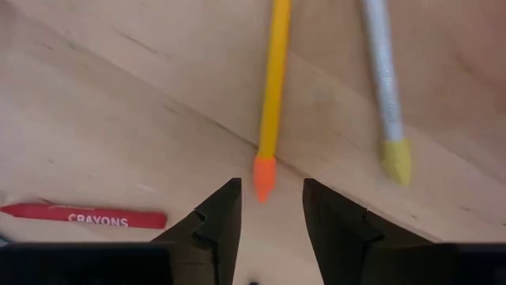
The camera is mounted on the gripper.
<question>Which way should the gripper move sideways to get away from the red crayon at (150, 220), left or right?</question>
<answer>Right.</answer>
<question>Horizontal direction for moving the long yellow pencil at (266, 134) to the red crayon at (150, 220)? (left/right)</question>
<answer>Left.</answer>
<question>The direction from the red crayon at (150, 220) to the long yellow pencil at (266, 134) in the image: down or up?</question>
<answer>Up.</answer>
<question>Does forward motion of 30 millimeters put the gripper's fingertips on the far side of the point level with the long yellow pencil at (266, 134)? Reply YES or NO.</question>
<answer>YES.</answer>
